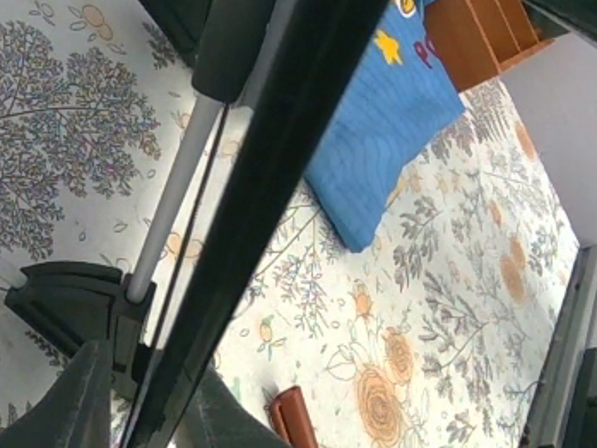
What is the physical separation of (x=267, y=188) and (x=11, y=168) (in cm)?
18.0

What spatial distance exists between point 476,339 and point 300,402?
0.23 m

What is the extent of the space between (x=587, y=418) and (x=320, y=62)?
1.881 feet

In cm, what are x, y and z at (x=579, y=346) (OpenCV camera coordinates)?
(22.4, 10.1, 64.9)

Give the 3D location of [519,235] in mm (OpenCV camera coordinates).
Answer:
(174, 10, 643)

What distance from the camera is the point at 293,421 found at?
290 mm

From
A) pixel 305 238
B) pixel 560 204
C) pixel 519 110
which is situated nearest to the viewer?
pixel 305 238

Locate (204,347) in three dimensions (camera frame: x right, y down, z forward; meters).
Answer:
(-0.011, 0.015, 0.086)

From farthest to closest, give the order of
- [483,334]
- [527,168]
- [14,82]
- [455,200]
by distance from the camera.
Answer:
[527,168], [455,200], [483,334], [14,82]

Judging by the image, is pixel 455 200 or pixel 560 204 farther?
pixel 560 204

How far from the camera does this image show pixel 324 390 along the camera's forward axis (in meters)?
0.33

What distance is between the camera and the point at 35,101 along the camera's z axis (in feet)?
0.80

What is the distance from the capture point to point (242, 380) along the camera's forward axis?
0.933 ft

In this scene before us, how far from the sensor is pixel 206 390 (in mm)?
109

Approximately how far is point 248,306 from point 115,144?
0.286 ft

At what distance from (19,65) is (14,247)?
2.72 inches

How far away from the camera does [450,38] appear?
0.57 meters

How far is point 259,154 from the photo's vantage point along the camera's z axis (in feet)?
0.22

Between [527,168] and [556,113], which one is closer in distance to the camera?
[527,168]

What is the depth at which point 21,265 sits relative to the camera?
0.21 metres

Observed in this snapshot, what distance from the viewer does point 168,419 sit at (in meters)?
0.10

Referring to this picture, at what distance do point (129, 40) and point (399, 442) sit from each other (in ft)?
0.74
